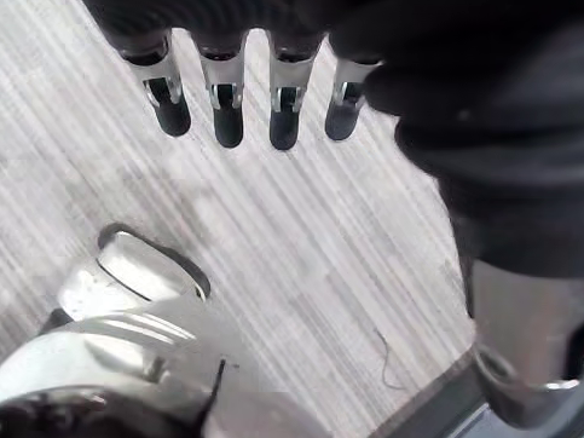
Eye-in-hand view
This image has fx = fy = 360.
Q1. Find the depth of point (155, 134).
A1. It's roughly 54.1cm from the lens.

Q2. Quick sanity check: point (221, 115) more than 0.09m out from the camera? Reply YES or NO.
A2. YES

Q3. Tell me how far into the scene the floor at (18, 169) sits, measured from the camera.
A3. Estimated at 49.9cm.

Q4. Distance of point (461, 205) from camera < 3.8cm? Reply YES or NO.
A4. NO

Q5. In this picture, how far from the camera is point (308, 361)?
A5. About 58.4cm from the camera.

